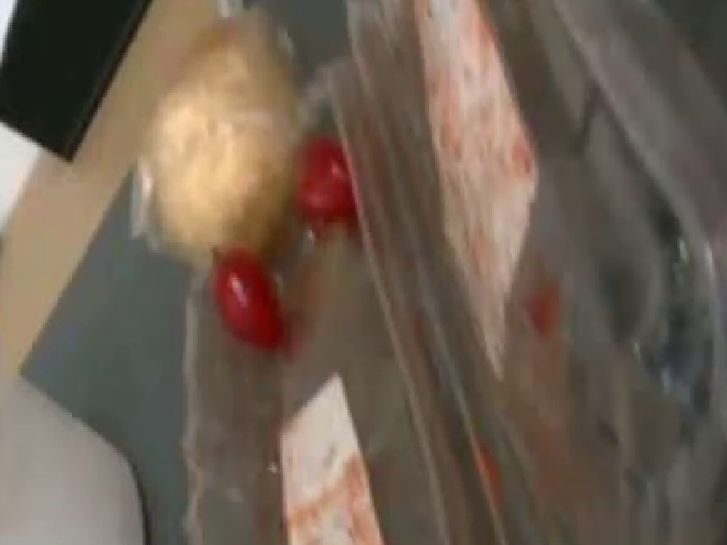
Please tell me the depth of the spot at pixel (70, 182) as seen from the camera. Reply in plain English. The distance between the lens and the spot at pixel (70, 182) is 69.7 cm.
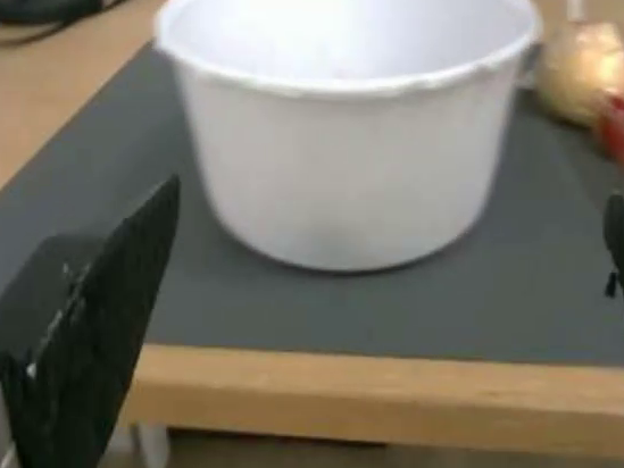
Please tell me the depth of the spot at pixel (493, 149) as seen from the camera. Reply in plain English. The distance between the lens and the spot at pixel (493, 149) is 32.4 cm.
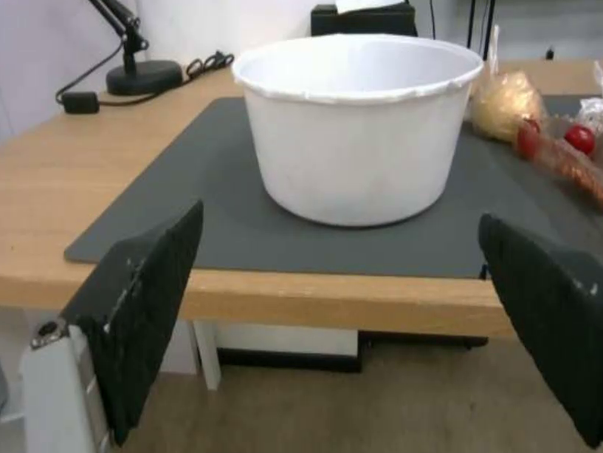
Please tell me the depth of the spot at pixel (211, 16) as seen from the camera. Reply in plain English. The distance between the lens and the spot at pixel (211, 16) is 85.2 cm.
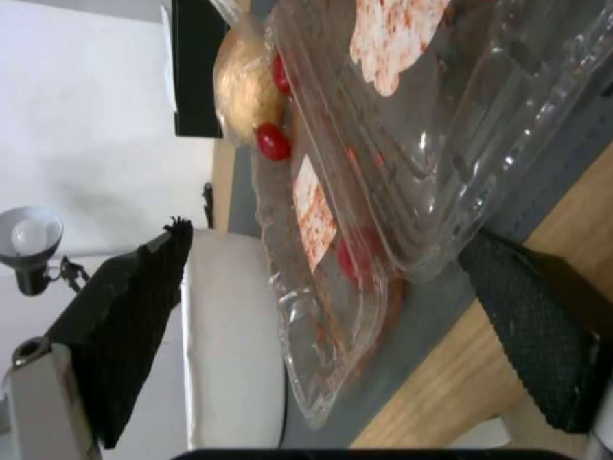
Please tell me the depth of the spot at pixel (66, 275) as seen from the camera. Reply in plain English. The distance between the lens and the spot at pixel (66, 275) is 77.2 cm.
